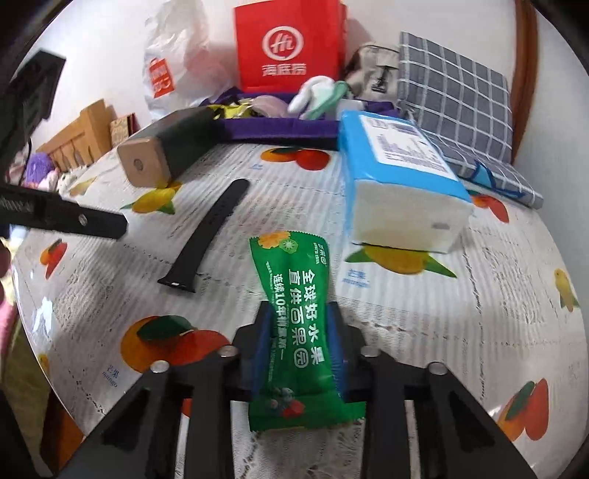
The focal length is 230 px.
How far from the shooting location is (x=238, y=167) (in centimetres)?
24.2

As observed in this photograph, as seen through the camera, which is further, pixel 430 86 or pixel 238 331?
pixel 430 86

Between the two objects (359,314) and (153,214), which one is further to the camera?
(153,214)

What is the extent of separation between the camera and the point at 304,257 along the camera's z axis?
0.142m

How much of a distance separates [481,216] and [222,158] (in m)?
0.320

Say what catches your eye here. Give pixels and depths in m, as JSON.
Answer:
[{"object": "purple fabric tray", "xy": [279, 129], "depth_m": 0.259}, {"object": "black strap", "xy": [209, 231], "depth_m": 0.169}, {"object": "blue tissue pack", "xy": [398, 177], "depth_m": 0.124}, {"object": "table", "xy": [459, 331], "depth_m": 0.114}, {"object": "green packet", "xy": [298, 331], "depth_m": 0.113}]

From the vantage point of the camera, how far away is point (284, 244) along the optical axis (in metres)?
0.147

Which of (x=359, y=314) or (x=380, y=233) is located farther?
(x=380, y=233)

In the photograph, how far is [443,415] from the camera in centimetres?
4.2

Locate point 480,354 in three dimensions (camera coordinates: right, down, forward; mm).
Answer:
(119, 68, 101)

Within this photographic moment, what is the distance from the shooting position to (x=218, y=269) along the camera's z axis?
0.147 metres

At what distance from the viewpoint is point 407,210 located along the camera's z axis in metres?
0.132

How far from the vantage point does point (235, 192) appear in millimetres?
206

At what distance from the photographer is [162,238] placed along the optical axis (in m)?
0.167

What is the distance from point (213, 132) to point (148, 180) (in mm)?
117

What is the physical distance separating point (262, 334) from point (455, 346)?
0.117 metres

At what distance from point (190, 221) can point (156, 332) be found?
10.1 centimetres

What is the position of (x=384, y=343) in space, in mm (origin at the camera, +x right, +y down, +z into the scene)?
(48, 53, 114)
